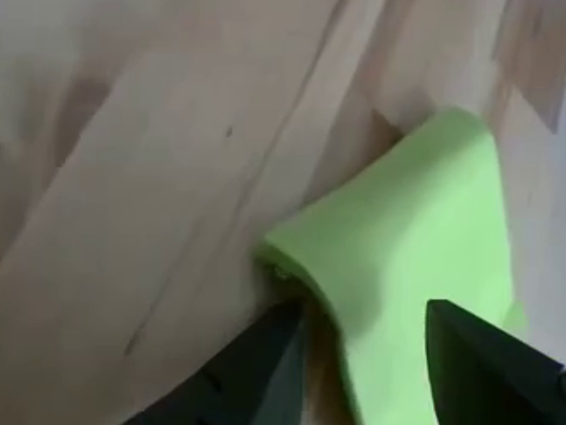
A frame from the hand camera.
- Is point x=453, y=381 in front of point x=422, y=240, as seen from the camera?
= yes
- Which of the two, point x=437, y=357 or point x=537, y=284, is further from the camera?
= point x=537, y=284
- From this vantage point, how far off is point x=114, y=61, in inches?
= 3.9
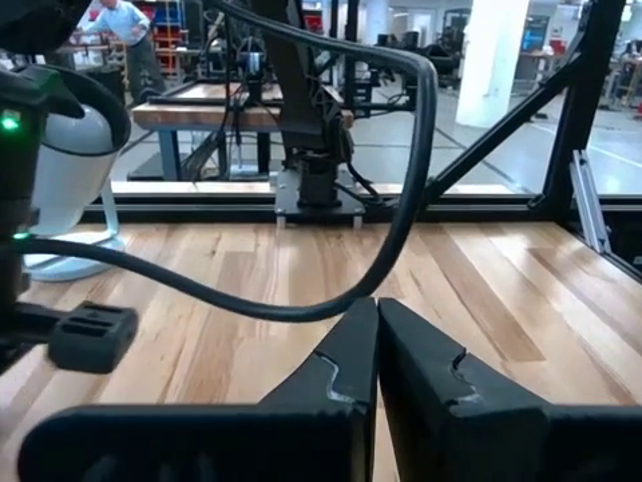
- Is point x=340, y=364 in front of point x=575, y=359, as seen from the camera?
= yes
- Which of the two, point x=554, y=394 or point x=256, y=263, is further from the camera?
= point x=256, y=263
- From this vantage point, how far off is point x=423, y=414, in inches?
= 2.6
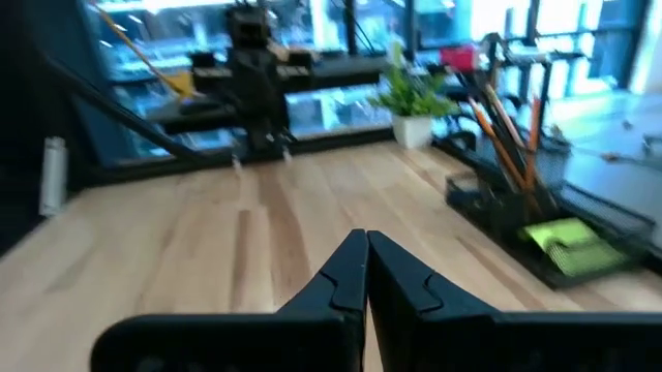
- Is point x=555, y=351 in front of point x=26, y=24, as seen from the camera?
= yes
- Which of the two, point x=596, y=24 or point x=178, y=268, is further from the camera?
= point x=596, y=24
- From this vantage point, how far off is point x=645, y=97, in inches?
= 143.4
